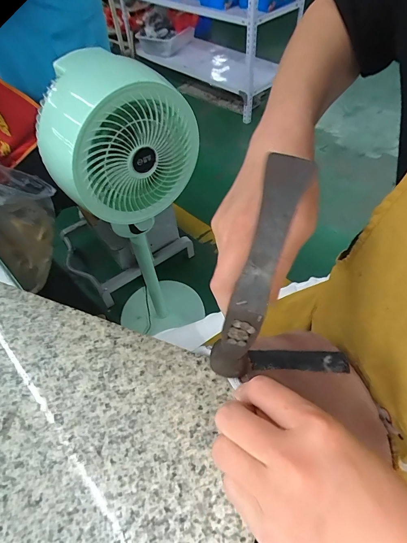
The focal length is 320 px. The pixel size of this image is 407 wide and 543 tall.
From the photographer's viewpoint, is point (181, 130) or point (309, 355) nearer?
point (309, 355)

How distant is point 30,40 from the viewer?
1.999 ft

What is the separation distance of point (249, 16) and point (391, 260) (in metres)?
1.965

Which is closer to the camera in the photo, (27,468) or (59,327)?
(27,468)

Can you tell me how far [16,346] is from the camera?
267 millimetres

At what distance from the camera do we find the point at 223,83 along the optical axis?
2.564m

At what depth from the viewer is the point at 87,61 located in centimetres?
47.1

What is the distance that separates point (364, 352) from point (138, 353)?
0.170 meters

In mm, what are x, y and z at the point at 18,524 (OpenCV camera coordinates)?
(-111, 151, 193)

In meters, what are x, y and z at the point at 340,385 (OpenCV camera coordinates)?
(0.095, 0.079, 0.224)

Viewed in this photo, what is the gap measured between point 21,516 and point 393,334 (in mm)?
249

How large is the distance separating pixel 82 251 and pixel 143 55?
5.930 feet

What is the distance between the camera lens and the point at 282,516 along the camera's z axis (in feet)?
0.478

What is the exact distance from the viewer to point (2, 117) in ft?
2.442

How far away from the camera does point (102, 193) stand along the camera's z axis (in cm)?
50.8

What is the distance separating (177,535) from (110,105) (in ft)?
1.505

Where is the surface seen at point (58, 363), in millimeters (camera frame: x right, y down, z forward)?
(-115, 73, 256)

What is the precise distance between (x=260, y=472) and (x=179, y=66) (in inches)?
106.56

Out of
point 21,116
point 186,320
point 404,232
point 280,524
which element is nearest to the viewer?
point 280,524

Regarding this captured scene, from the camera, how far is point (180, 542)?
184mm

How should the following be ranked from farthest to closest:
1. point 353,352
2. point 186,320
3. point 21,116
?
point 186,320 → point 21,116 → point 353,352

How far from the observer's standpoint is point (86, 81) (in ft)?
1.604

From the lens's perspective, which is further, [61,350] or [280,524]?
[61,350]
